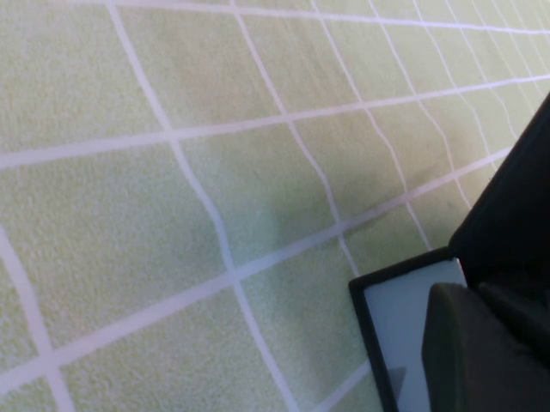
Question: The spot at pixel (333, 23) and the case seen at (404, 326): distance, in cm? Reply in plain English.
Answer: Somewhere around 12.4 centimeters.

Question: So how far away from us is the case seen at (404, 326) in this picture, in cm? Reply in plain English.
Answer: 14.9 centimeters.

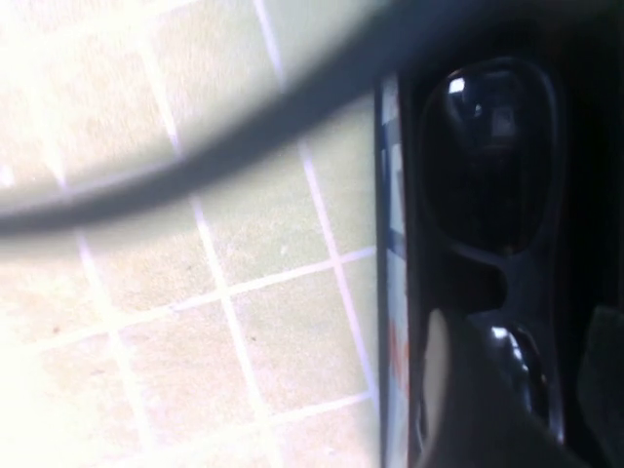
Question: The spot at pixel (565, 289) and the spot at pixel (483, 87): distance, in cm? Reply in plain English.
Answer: Somewhere around 6.4 centimeters.

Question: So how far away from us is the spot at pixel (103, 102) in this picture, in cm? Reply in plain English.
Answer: 19.3 centimeters.

